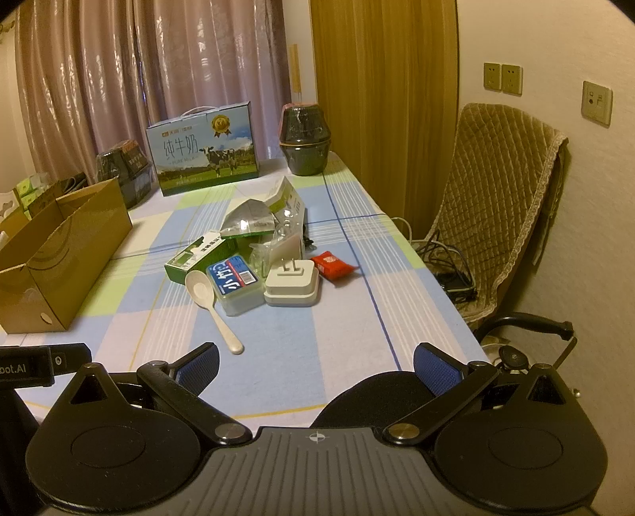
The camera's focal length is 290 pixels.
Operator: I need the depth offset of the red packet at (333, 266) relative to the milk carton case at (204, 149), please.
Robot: approximately -28.6 cm
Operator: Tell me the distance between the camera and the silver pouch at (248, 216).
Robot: approximately 43.5 cm
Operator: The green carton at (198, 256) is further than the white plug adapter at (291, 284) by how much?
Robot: approximately 6.8 cm
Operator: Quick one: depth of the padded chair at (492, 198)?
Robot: approximately 71.3 cm
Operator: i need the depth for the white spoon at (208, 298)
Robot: approximately 38.1 cm
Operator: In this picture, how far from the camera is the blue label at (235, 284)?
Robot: approximately 35.1 cm
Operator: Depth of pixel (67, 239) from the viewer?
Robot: approximately 35.7 cm
